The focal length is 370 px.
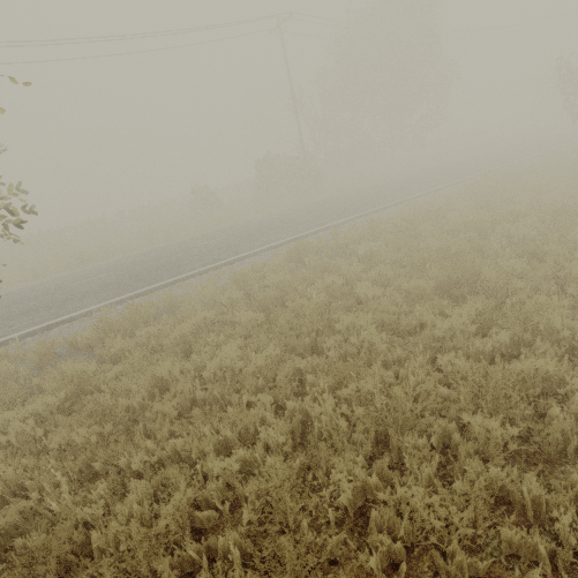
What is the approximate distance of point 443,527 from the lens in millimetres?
3052

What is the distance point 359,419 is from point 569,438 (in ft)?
7.04

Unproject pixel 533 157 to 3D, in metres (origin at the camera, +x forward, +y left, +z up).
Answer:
(23.85, -15.42, 8.22)

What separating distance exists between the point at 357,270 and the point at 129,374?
5680mm

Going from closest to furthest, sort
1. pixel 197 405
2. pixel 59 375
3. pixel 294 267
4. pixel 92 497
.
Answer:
pixel 92 497 < pixel 197 405 < pixel 59 375 < pixel 294 267

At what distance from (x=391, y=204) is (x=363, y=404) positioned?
14.3m

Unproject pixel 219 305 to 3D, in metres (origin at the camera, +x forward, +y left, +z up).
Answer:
(8.68, 1.63, -0.40)

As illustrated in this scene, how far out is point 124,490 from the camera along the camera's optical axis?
4.31 metres

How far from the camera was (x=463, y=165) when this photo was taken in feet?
83.1

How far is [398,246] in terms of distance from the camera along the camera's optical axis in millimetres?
10975

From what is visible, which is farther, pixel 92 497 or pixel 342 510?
pixel 92 497

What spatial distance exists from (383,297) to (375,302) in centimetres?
117

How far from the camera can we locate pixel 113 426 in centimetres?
517

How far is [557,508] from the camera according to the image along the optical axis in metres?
2.95

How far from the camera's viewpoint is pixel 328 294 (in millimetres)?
8003

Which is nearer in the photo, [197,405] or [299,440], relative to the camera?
[299,440]

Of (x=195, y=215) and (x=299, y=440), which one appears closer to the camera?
(x=299, y=440)

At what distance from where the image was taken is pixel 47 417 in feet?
18.5

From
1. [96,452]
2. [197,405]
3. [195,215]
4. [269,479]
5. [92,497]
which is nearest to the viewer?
[269,479]

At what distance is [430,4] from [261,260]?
2978 cm

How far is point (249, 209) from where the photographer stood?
24.2m

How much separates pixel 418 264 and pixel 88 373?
7303mm
